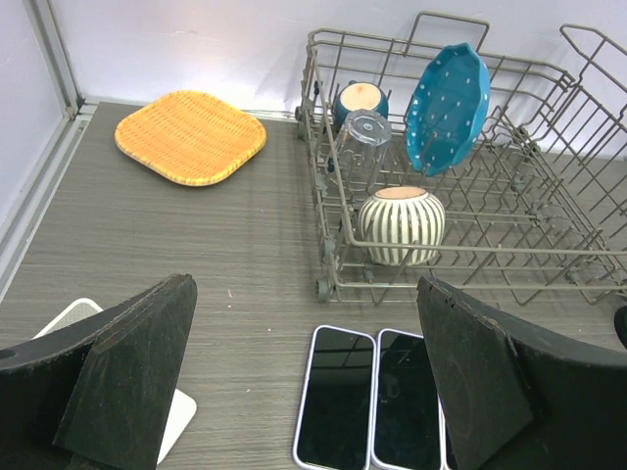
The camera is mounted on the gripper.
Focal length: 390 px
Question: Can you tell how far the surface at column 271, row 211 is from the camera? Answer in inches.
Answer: 22.1 inches

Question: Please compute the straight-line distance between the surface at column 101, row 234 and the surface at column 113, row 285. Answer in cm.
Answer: 8.0 centimeters

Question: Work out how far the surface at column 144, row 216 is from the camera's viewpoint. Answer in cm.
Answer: 51.4 centimeters

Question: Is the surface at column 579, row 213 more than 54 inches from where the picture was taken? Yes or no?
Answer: No

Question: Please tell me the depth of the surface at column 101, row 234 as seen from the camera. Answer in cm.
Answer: 48.6 centimeters

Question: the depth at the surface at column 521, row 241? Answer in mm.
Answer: 600 millimeters

